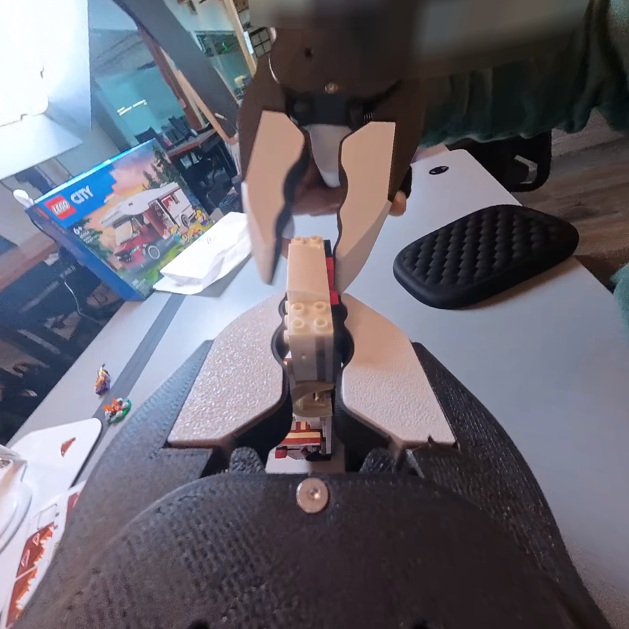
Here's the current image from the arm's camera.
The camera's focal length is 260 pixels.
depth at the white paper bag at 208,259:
0.510m.
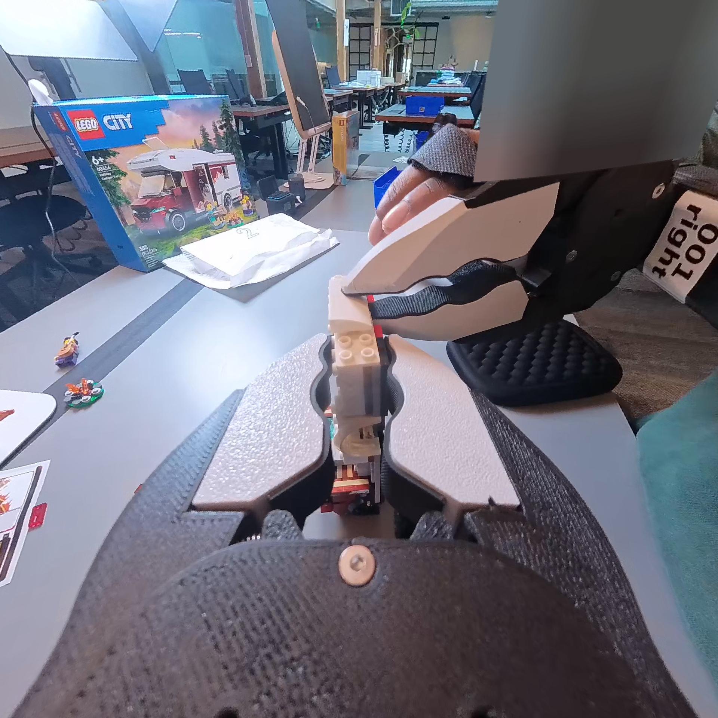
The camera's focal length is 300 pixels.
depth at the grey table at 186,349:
0.379m.
